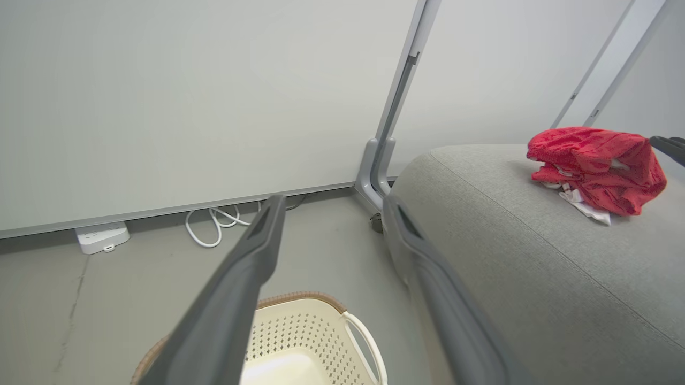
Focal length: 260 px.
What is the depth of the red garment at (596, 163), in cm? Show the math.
Actual size ≈ 12.3 cm
Edges: (591, 205), (601, 130)
Size in pixels = sqrt((601 - 591)^2 + (205 - 130)^2) = 76 px
Depth = focal length * actual size / size in pixels = 260 * 12.3 / 76 = 42.1 cm
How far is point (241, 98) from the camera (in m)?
0.555
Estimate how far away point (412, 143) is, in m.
0.922
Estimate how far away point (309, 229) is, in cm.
77.0
